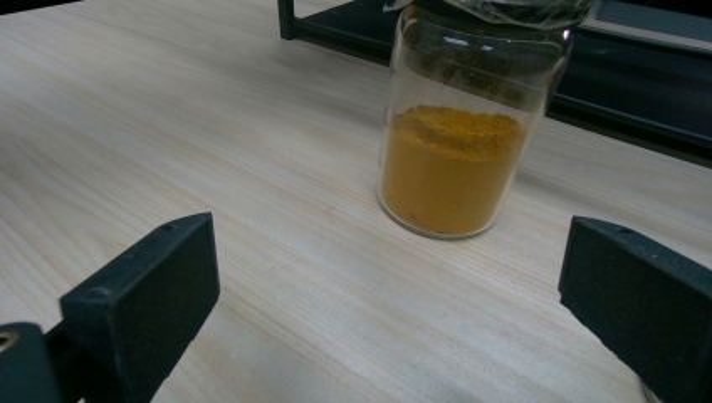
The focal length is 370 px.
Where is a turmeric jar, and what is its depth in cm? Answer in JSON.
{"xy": [472, 66], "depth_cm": 11.1}
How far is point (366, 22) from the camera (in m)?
0.321
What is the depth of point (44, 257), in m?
0.136
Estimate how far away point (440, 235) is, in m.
0.155
